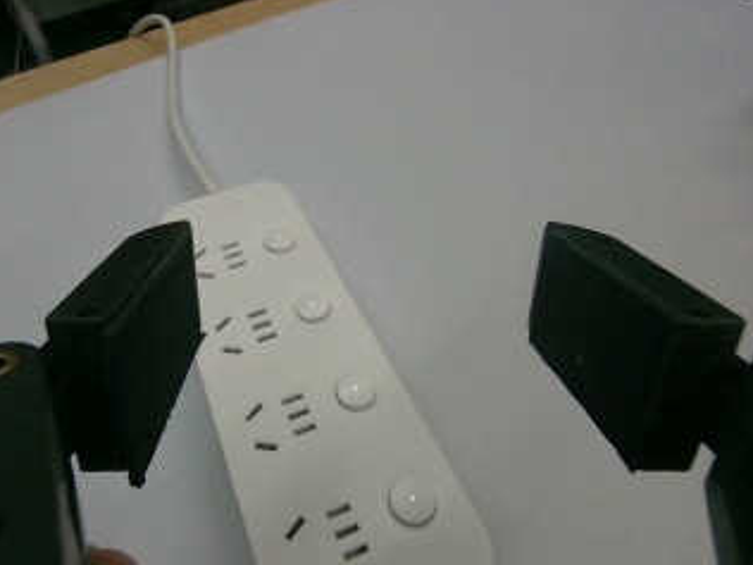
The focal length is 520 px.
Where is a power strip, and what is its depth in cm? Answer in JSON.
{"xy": [325, 387], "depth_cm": 18.9}
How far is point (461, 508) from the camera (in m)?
0.159
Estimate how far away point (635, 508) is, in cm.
18.7
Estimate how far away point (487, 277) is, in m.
0.264
